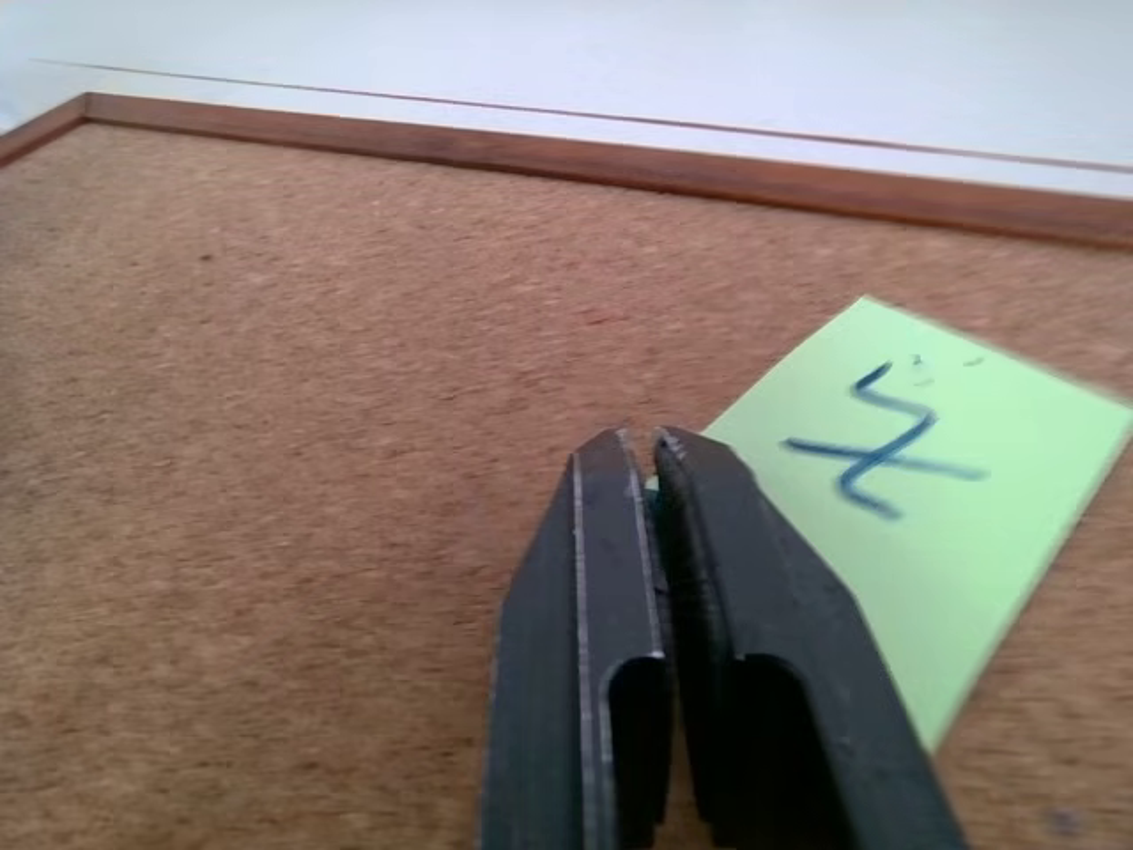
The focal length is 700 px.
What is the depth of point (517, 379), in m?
0.134
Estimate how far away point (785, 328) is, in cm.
13.7
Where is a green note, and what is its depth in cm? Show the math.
Position in the image: (921, 505)
Edge pixels: (742, 397), (1036, 581)
Apparent size = sqrt((1036 - 742)^2 + (581 - 397)^2) = 347 px
True size: about 5.2 cm
Depth = focal length * true size / apparent size = 700 * 5.2 / 347 = 10.5 cm
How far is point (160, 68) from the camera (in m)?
0.322
